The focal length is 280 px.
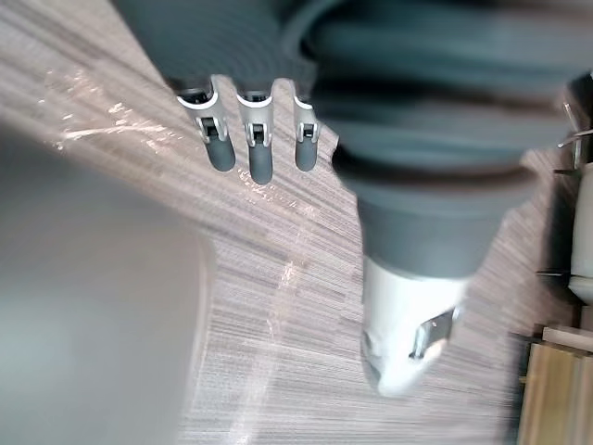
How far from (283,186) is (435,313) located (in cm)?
60.5

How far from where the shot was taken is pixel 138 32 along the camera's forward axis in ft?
0.20

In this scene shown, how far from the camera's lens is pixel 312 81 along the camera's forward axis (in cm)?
6.3

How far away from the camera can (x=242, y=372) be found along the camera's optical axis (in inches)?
23.92

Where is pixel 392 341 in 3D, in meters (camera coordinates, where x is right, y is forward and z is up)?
(0.028, 0.088, -0.035)

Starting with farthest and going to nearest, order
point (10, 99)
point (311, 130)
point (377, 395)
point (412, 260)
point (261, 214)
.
1. point (377, 395)
2. point (261, 214)
3. point (10, 99)
4. point (311, 130)
5. point (412, 260)

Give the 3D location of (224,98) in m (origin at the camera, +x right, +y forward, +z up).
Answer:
(-0.163, 0.584, 0.271)

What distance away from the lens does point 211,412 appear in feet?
1.86

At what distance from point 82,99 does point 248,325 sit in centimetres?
50.6

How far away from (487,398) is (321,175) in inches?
50.82

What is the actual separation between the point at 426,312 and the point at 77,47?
62.0 centimetres

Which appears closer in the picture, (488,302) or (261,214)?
(261,214)

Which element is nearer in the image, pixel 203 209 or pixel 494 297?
pixel 203 209

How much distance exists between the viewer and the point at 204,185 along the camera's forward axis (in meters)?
0.56

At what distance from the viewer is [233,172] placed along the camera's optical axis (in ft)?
1.94

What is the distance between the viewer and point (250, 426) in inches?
24.26

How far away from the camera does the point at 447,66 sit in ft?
0.15

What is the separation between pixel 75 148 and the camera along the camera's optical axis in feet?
1.45

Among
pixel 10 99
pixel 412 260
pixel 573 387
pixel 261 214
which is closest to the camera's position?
pixel 412 260

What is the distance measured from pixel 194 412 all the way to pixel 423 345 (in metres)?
0.61

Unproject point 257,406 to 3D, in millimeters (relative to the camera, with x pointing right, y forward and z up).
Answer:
(-104, 626, -393)

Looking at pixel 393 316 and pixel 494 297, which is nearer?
pixel 393 316

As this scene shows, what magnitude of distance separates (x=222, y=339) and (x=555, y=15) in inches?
25.00
